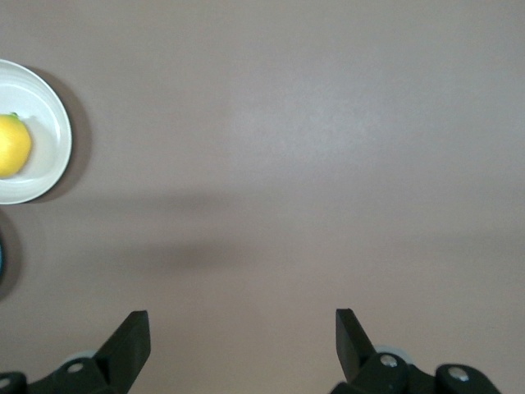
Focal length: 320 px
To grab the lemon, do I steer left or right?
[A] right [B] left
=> B
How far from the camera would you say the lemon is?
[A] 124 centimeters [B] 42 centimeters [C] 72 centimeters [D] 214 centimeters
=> B
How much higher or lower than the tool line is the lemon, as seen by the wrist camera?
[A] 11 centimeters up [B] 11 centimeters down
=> A
